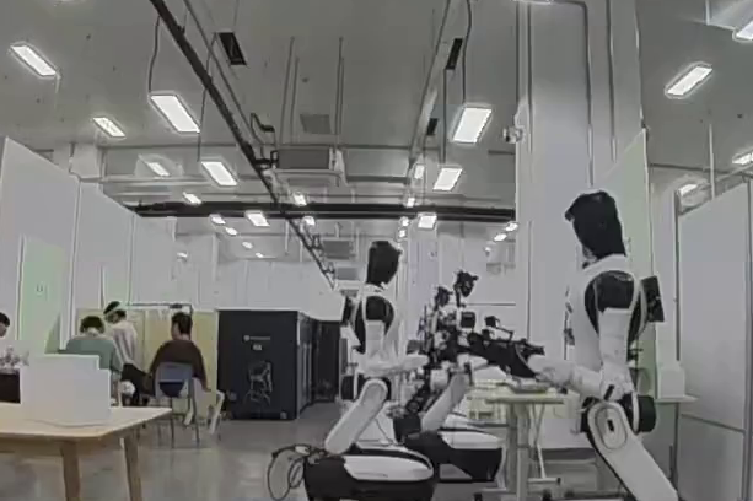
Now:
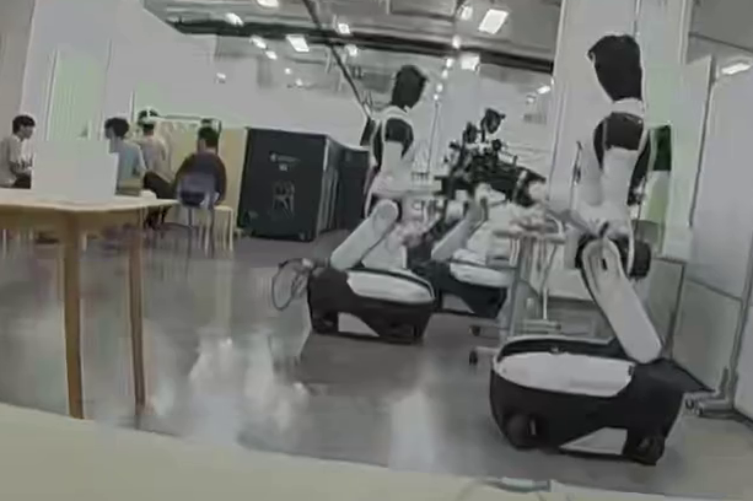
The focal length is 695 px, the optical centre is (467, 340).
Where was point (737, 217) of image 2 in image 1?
[728, 349]
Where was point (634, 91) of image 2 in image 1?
[617, 247]
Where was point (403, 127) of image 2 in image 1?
[382, 304]
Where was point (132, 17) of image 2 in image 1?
[92, 204]
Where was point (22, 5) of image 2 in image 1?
out of view
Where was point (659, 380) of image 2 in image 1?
out of view
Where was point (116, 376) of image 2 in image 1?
out of view
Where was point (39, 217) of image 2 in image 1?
[35, 444]
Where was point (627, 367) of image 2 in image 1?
out of view
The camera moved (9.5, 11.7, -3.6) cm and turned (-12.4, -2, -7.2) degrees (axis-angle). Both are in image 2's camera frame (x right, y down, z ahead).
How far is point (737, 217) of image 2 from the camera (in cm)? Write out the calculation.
Same point in image 1: (728, 349)
Lens distortion: too large to triangulate
Depth by eye ≈ 336.6 cm
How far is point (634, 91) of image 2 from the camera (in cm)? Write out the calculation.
Same point in image 1: (617, 247)
Lens distortion: too large to triangulate
Depth by eye ≈ 240.1 cm
